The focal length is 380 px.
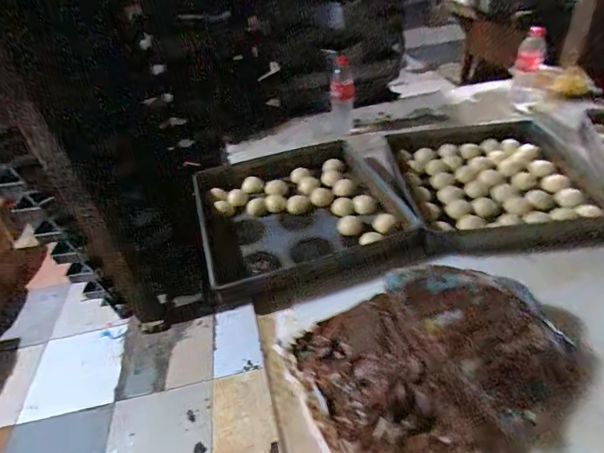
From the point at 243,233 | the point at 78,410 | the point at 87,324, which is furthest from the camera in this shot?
the point at 87,324

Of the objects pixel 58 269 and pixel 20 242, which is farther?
pixel 20 242

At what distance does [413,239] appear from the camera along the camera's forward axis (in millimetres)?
735

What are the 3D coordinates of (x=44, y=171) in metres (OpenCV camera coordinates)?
(-0.962, -0.204, 1.411)

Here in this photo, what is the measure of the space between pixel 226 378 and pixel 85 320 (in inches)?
35.50

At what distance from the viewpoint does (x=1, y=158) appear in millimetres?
1410

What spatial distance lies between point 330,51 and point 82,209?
1190 millimetres

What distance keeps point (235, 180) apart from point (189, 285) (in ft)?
3.526

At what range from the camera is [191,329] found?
183.3cm

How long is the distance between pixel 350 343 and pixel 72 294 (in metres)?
1.898

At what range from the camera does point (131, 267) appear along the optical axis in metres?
1.857

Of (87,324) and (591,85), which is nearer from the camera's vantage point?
(591,85)

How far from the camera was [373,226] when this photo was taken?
0.831 metres

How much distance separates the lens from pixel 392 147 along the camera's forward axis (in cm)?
115.2

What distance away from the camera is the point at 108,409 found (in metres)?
1.595

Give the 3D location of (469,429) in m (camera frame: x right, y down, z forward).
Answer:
(0.211, 0.256, 0.477)

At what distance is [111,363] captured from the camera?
5.791 ft

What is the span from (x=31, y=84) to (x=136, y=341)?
1234mm

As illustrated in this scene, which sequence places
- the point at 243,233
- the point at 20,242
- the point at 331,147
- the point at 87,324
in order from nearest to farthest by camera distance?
the point at 243,233 < the point at 331,147 < the point at 87,324 < the point at 20,242

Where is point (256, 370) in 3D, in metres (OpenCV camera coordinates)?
(-0.196, 0.625, 1.640)

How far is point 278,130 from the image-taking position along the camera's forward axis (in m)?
1.268

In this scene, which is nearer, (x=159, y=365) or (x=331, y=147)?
(x=331, y=147)

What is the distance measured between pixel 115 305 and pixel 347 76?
1.643m
